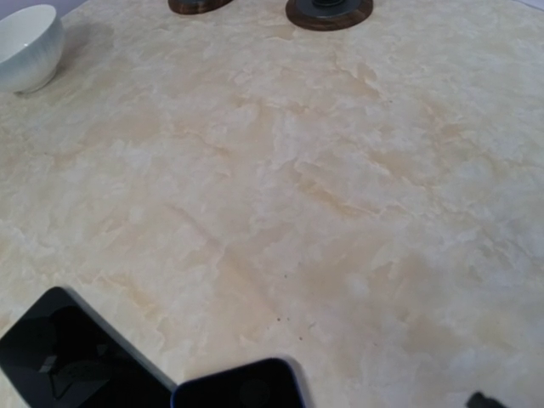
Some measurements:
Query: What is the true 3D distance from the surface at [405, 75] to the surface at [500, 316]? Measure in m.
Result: 0.222 m.
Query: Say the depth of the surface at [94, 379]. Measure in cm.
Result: 24.7 cm.
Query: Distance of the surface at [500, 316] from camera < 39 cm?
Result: Yes.
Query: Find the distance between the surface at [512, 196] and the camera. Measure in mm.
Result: 276 mm.
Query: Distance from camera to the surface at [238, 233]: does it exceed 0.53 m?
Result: No.
